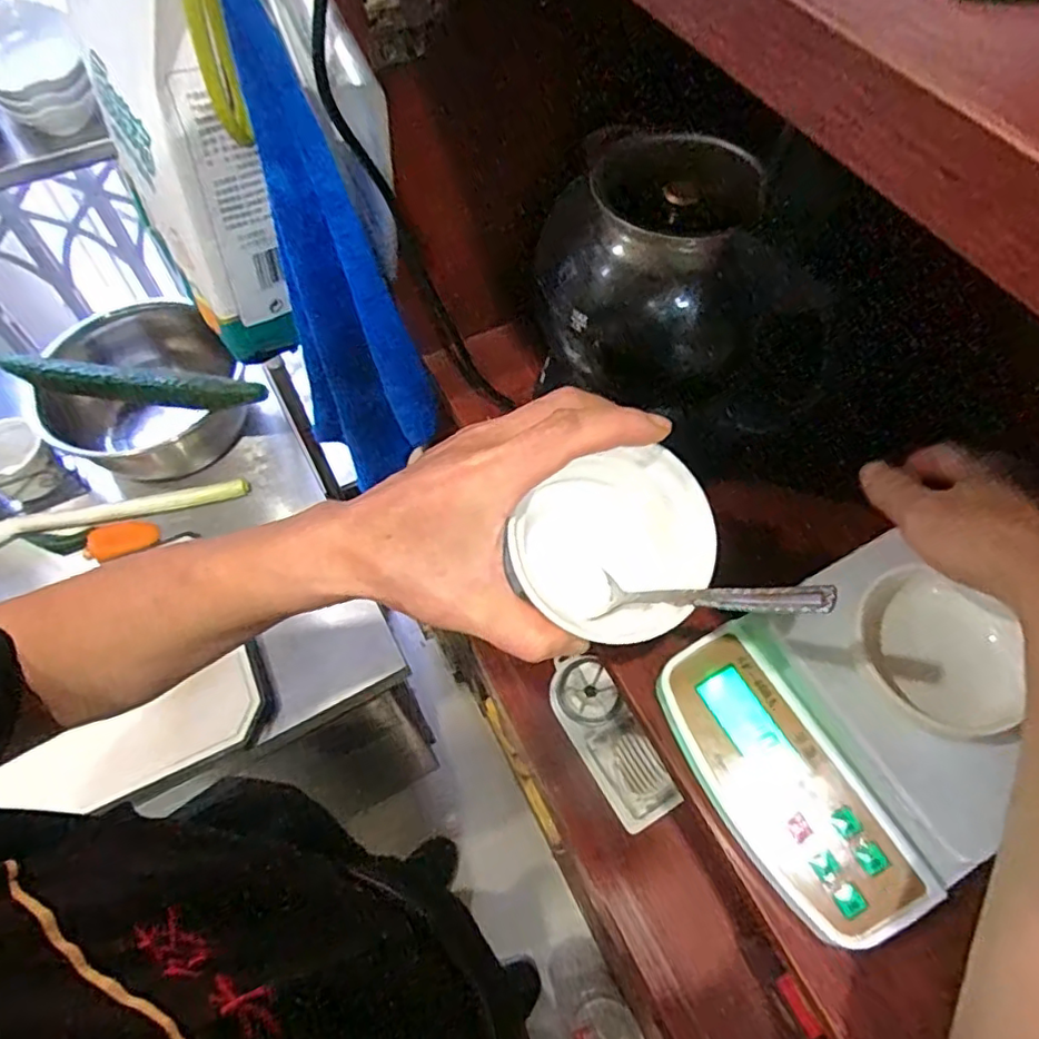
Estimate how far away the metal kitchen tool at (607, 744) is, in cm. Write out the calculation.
Opposite edges: (560, 661), (657, 821)
Physical span across the view ~ 19.5 cm
Span in pixels = sqrt((657 - 560)**2 + (821 - 661)**2) = 187 px
Focal length ~ 660 px
Distance from the camera = focal length * physical span / span in pixels = 660 * 19.5 / 187 = 68.8 cm
